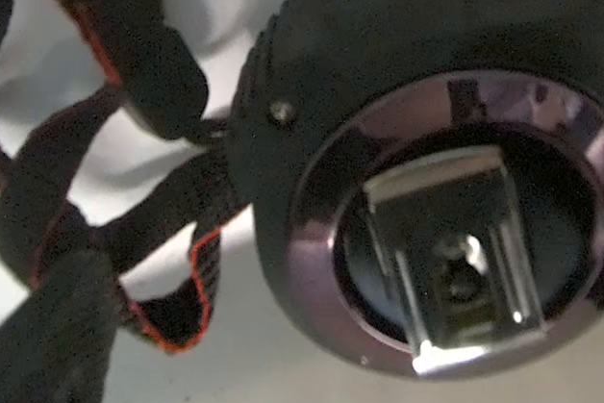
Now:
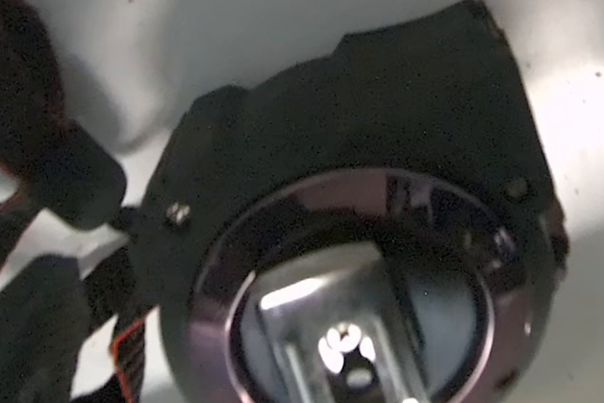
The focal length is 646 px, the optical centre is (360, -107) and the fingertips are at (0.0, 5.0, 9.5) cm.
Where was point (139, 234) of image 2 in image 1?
[238, 130]
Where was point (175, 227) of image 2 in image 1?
[279, 124]
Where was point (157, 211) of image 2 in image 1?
[258, 107]
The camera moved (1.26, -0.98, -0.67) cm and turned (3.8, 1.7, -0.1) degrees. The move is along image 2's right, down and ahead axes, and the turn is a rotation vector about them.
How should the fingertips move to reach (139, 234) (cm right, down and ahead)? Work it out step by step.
In image 1: (238, 130)
Lens distortion: small
With the camera's turn undone = (238, 130) rotated by (-3.8, -1.7, 0.1) degrees = (214, 181)
Disparity in x = 214 − 139 = 75 px
Pixels from centre = 214 − 360 = -146 px
Depth = (focal length × move right − pixels from centre × move ahead) ÷ disparity = (646 × 1.26 − (-146) × (-0.67)) ÷ 75 = (813.96 − 97.82) ÷ 75 = 716.14 ÷ 75 = 9.5 cm
Right of the camera ≈ -3.2 cm
Down from the camera ≈ 4.7 cm
From the fingertips = (right, down, depth) − fingertips = (-3.2, 4.7, 9.5) − (0.0, 5.0, 9.5) = (-3.2, -0.3, 0.0) cm
Is that point where the fingertips would close? maybe
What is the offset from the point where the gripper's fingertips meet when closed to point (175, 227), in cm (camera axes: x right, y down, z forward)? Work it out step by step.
In image 1: (279, 124)
Lens distortion: small
With the camera's turn undone = (279, 124) rotated by (-3.8, -1.7, 0.1) degrees = (257, 175)
Disparity in x = 257 − 175 = 82 px
Pixels from centre = 257 − 360 = -103 px
Depth = (focal length × move right − pixels from centre × move ahead) ÷ disparity = (646 × 1.26 − (-103) × (-0.67)) ÷ 82 = (813.96 − 69.01) ÷ 82 = 744.95 ÷ 82 = 9.1 cm
Right of the camera ≈ -2.6 cm
Down from the camera ≈ 4.4 cm
From the fingertips = (right, down, depth) − fingertips = (-2.6, 4.4, 9.1) − (0.0, 5.0, 9.5) = (-2.6, -0.6, -0.4) cm
Is that point where the fingertips would close? maybe
